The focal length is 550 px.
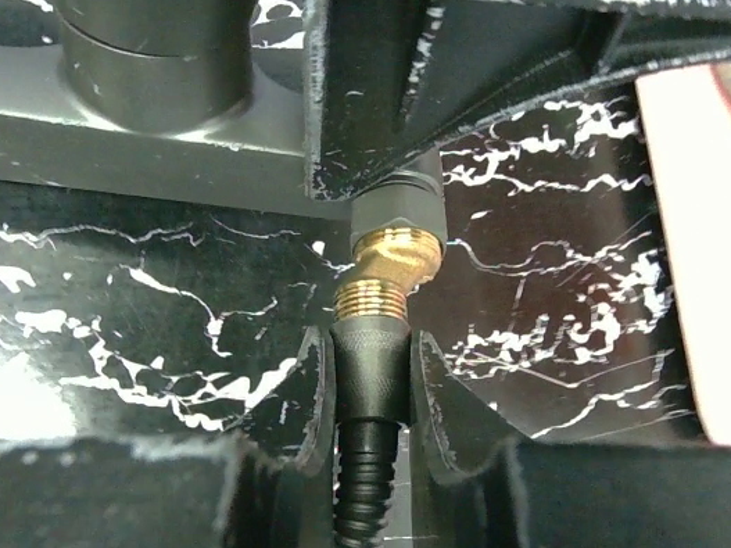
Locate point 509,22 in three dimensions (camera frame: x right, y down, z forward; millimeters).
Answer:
(30, -52, 110)

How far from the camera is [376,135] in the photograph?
0.453 ft

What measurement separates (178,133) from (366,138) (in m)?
0.056

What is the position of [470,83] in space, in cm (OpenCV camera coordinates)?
(2.5, -4.4, 12.5)

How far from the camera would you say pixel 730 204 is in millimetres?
353

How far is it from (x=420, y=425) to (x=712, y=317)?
330mm

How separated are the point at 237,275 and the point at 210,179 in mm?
64

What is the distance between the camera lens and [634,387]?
33.6 cm

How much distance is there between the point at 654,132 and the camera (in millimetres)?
338

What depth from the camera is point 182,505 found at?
3.2 cm

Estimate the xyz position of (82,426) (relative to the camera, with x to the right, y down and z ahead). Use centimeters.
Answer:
(-10.3, 5.6, 20.1)

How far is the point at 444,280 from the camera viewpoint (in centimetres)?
27.8

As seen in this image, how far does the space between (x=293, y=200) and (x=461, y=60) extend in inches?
3.34

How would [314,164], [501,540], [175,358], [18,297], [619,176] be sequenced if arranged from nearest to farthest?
[501,540] < [314,164] < [18,297] < [175,358] < [619,176]

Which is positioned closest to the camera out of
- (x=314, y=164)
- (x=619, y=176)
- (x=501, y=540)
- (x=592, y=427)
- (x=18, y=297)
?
(x=501, y=540)

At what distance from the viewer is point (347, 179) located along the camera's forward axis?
6.01 inches

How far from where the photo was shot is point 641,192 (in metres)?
0.355

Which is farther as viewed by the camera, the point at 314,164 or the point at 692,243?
the point at 692,243

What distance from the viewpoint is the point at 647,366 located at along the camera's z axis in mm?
343

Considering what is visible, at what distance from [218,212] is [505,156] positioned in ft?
0.538

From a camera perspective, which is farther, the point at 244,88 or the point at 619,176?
the point at 619,176

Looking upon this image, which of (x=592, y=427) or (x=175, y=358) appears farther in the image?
(x=592, y=427)

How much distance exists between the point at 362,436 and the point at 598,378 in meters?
0.246
